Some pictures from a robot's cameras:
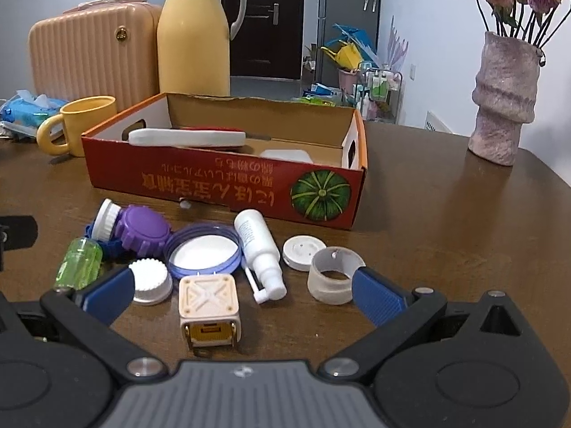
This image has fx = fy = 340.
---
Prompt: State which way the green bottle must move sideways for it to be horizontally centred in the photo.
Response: right

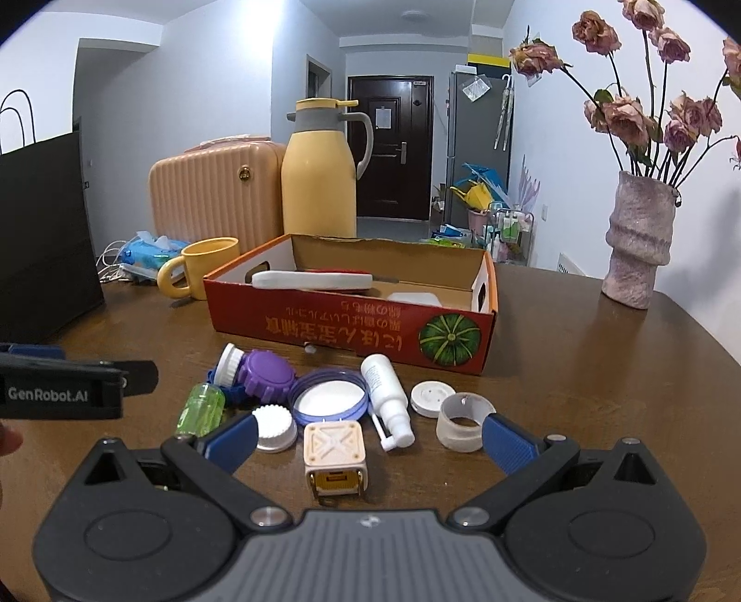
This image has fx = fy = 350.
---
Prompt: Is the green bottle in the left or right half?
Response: left

